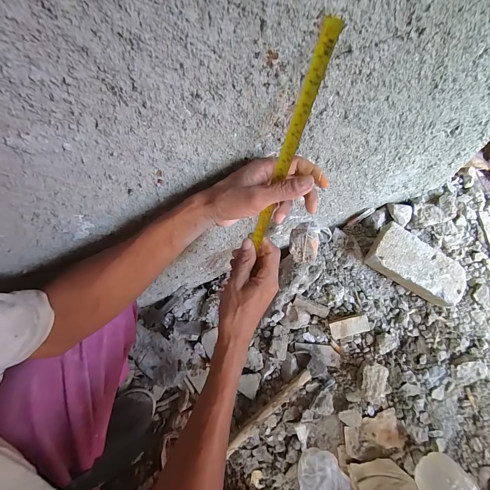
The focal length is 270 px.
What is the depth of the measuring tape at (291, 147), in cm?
28.9
